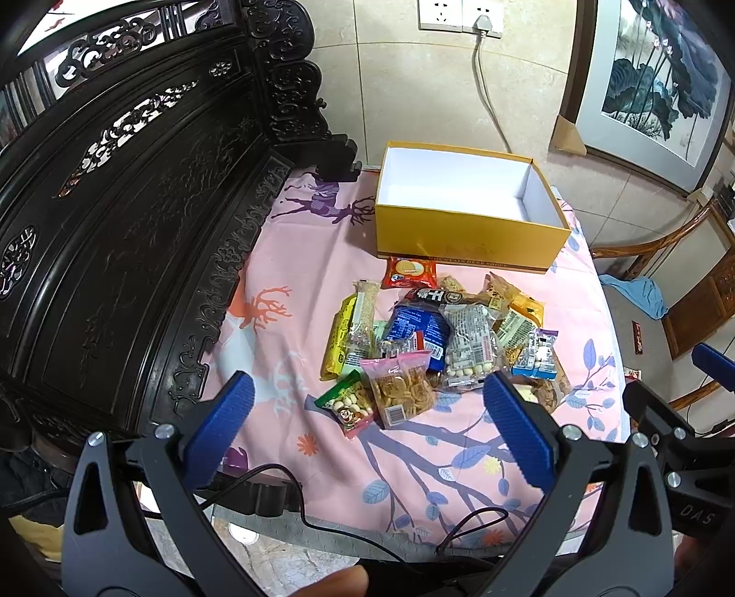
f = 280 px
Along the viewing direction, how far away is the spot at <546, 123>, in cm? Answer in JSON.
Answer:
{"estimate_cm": 48.7}
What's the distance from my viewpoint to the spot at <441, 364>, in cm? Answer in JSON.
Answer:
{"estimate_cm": 34.6}
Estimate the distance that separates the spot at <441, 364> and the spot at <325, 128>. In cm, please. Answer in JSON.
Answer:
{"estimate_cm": 51.6}
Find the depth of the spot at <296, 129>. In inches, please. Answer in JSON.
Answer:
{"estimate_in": 21.0}
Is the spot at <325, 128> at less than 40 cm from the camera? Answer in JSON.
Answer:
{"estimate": false}
